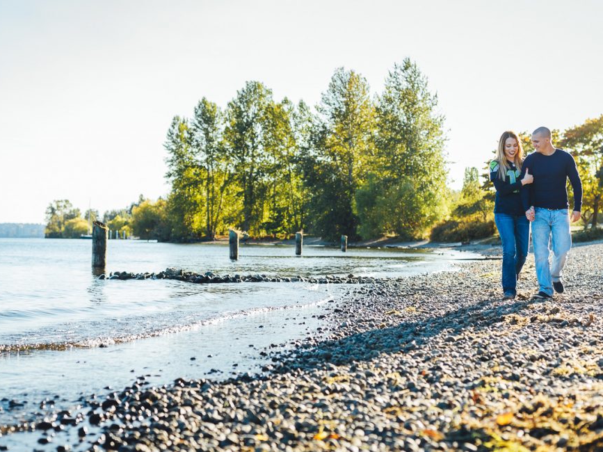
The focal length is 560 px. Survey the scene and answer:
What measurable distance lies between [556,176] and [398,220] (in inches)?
1803

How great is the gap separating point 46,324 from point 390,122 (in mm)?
48729

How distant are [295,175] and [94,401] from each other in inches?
2732

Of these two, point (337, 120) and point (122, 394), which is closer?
point (122, 394)

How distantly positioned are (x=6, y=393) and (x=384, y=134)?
5288 centimetres

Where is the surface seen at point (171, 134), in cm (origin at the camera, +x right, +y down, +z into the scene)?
(-1722, -1214, 7412)

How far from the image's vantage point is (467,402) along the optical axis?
13.7ft

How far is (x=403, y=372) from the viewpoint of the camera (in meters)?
5.28

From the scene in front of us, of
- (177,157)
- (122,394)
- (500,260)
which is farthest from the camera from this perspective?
(177,157)

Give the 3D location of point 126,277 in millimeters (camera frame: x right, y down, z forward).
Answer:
(-6302, 1863, 20163)

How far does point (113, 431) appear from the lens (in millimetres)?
4354

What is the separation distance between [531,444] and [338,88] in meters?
59.5

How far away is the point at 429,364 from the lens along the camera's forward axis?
5.44 meters

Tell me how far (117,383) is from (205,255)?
3327 centimetres

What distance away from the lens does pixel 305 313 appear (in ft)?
36.1

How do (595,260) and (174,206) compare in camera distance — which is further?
(174,206)

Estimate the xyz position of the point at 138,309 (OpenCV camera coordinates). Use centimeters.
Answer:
(-351, 179, 1205)

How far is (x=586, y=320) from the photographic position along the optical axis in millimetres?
6917

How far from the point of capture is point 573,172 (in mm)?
8467

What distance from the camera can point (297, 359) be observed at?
6473 millimetres

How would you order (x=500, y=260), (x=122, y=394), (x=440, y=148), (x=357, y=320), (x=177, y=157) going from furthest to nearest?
(x=177, y=157) > (x=440, y=148) > (x=500, y=260) > (x=357, y=320) > (x=122, y=394)

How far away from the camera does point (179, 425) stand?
424 centimetres

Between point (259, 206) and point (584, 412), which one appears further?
point (259, 206)
